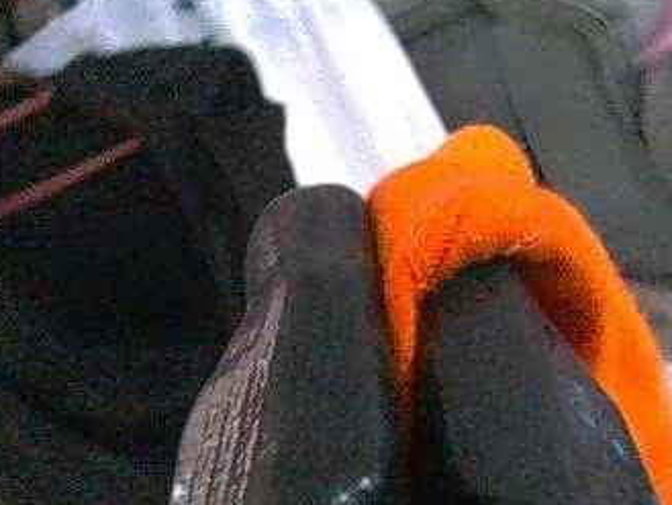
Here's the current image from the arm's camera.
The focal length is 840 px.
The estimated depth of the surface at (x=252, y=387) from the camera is 6.4 centimeters.
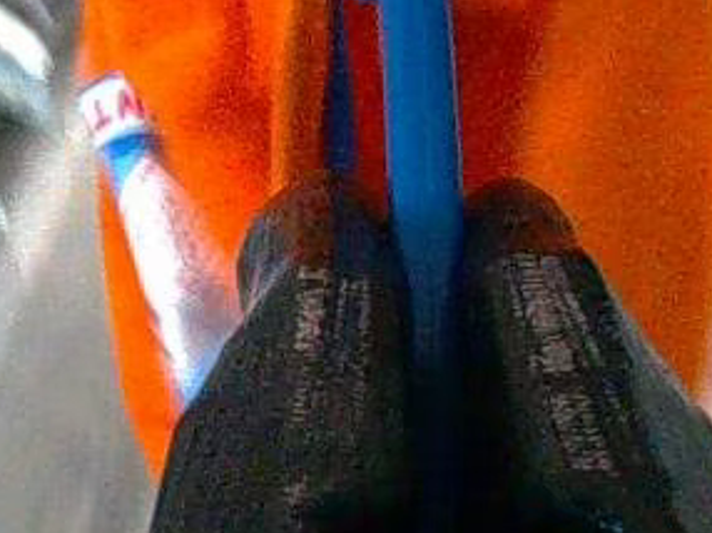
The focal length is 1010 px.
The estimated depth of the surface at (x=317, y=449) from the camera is 6.1 centimeters.
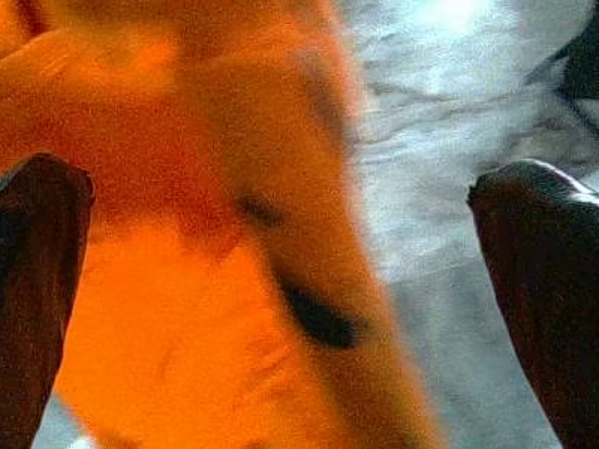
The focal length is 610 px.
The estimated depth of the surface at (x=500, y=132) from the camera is 109.1 centimeters.
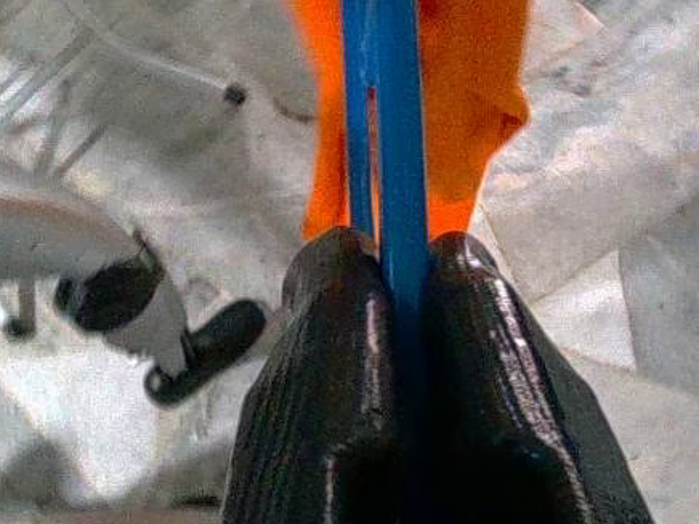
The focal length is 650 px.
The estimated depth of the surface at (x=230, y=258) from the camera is 92.0 centimeters.
